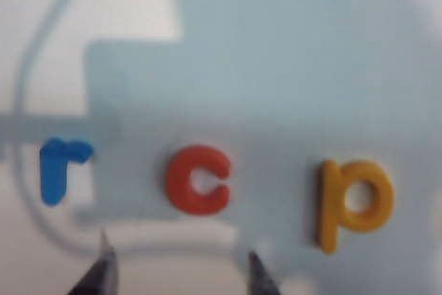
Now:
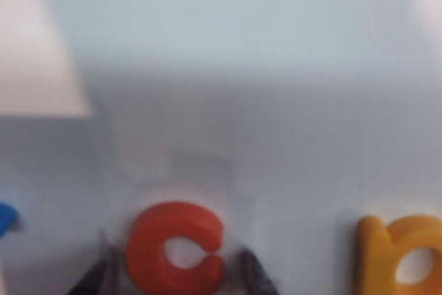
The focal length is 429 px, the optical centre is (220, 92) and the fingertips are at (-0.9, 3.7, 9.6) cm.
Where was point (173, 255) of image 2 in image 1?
[196, 182]
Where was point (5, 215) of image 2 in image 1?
[84, 151]
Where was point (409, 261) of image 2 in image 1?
[353, 190]
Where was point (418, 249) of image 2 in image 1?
[359, 182]
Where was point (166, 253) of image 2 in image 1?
[191, 179]
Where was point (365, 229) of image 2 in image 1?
[325, 168]
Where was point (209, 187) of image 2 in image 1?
[222, 135]
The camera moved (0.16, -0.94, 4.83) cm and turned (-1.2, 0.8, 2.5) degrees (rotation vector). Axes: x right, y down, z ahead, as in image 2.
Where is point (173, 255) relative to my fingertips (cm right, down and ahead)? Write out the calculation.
In image 1: (196, 182)
Lens distortion: small
Corrected for the turn = (196, 182) rotated by (1.2, -0.8, -2.5) degrees = (194, 174)
Disparity in y = 174 - 255 = -81 px
Pixels from centre = 174 - 92 = 82 px
Depth = (focal length * move down - pixels from centre * move ahead) / disparity = (429 * (-0.94) - 82 * 4.83) / (-81) = (-403.26 - 396.06) / (-81) = -799.32 / (-81) = 9.9 cm
Right of the camera = (x - centre x) * depth / focal length = (173 - 220) * 9.9 / 429 = -1.1 cm
Down from the camera = (y - centre y) * depth / focal length = (255 - 92) * 9.9 / 429 = 3.8 cm
From the fingertips = (right, down, depth) - fingertips = (-1.1, 3.8, 9.9) - (-0.9, 3.7, 9.6) = (-0.2, 0.1, 0.3) cm
Between the fingers? yes
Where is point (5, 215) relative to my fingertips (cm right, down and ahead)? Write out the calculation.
In image 1: (84, 151)
Lens distortion: small
Corrected for the turn = (84, 151) rotated by (1.2, -0.8, -2.5) degrees = (80, 148)
Disparity in x = 80 - 5 = 75 px
Pixels from centre = 80 - 220 = -140 px
Depth = (focal length * move right - pixels from centre * move ahead) / disparity = (429 * 0.16 - (-140) * 4.83) / 75 = (68.64 - (-676.2)) / 75 = 744.84 / 75 = 9.9 cm
Right of the camera = (x - centre x) * depth / focal length = (5 - 220) * 9.9 / 429 = -5.0 cm
Down from the camera = (y - centre y) * depth / focal length = (215 - 92) * 9.9 / 429 = 2.8 cm
From the fingertips = (right, down, depth) - fingertips = (-5.0, 2.8, 9.9) - (-0.9, 3.7, 9.6) = (-4.1, -0.9, 0.3) cm
Between the fingers? maybe
